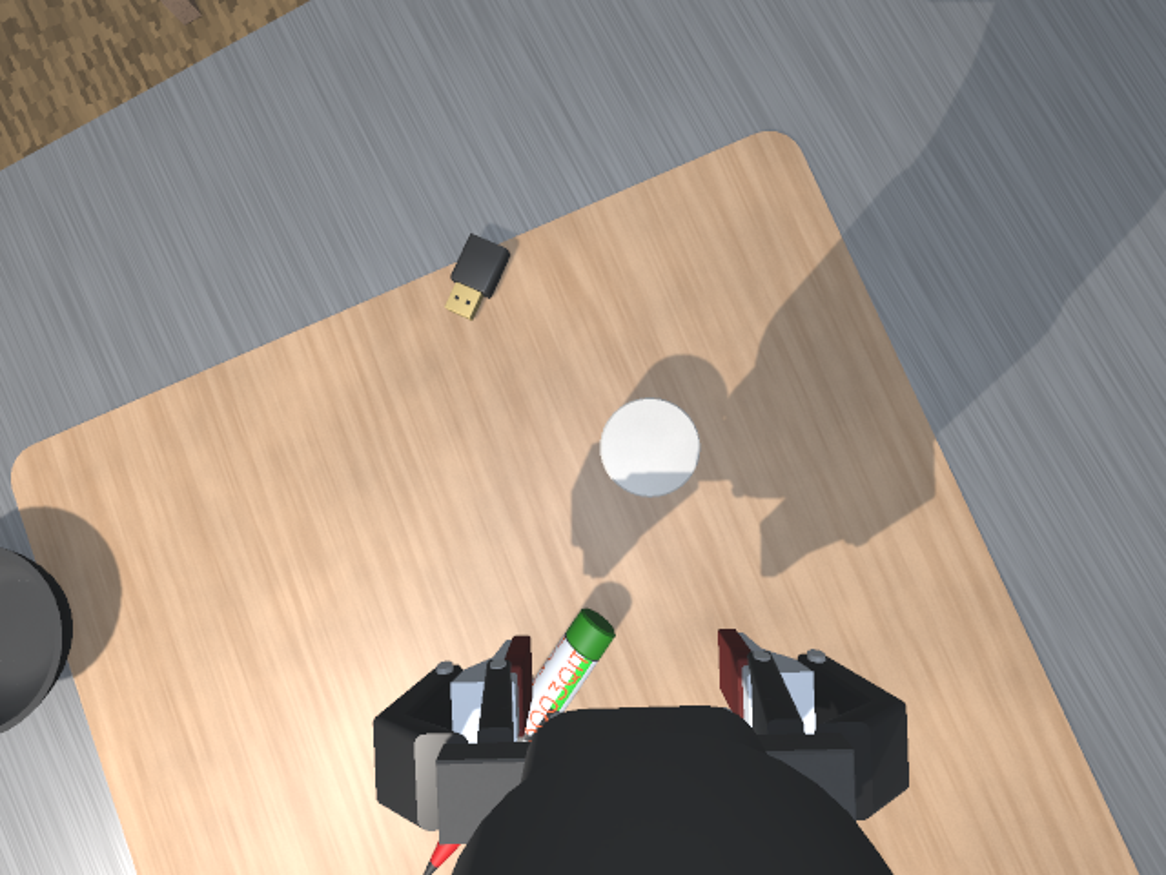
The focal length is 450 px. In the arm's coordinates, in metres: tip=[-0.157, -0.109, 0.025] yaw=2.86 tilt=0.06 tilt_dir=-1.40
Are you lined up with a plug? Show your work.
Plug: at (476, 276)
Spot straight below the gripper: (620, 620)
Error right in the picture ≈ -0.053 m
Error up in the picture ≈ 0.145 m
Picture right, in the arm's axes = (cos(yaw), sin(yaw)) = (cos(2.86), sin(2.86)) = (-0.961, 0.278)
Picture up, in the arm's axes = (-sin(yaw), cos(yaw)) = (-0.278, -0.961)
Move = error right · picture right + error up · picture up = -0.053 · (-0.961, 0.278) + 0.145 · (-0.278, -0.961) = (0.011, -0.154) m
Target = tip + move = (-0.157, -0.109) + (0.011, -0.154) = (-0.146, -0.263) m
Length of the move = √(0.011² + (-0.154)²) = 0.154 m
Lined up (within 0.02 m)? 0.154 ≥ 0.02, so no
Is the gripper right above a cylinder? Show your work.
Cylinder: at (649, 447)
Spot straight below the gripper: (620, 620)
Error right in the picture ≈ 0.013 m
Error up in the picture ≈ 0.070 m
Picture right, in the arm's axes = (cos(yaw), sin(yaw)) = (cos(2.86), sin(2.86)) = (-0.961, 0.278)
Picture up, in the arm's axes = (-sin(yaw), cos(yaw)) = (-0.278, -0.961)
Move = error right · picture right + error up · picture up = 0.013 · (-0.961, 0.278) + 0.070 · (-0.278, -0.961) = (-0.032, -0.064) m
Target = tip + move = (-0.157, -0.109) + (-0.032, -0.064) = (-0.189, -0.173) m
Length of the move = √((-0.032)² + (-0.064)²) = 0.072 m
Lined up (within 0.02 m)? 0.072 ≥ 0.02, so no
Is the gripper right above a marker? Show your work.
Marker: at (556, 684)
Spot straight below the gripper: (620, 620)
Error right in the picture ≈ -0.026 m
Error up in the picture ≈ -0.018 m
Picture right, in the arm's axes = (cos(yaw), sin(yaw)) = (cos(2.86), sin(2.86)) = (-0.961, 0.278)
Picture up, in the arm's axes = (-sin(yaw), cos(yaw)) = (-0.278, -0.961)
Move = error right · picture right + error up · picture up = -0.026 · (-0.961, 0.278) + (-0.018) · (-0.278, -0.961) = (0.030, 0.010) m
Target = tip + move = (-0.157, -0.109) + (0.030, 0.010) = (-0.127, -0.099) m
Length of the move = √(0.030² + 0.010²) = 0.032 m
Lined up (within 0.02 m)? 0.032 ≥ 0.02, so no
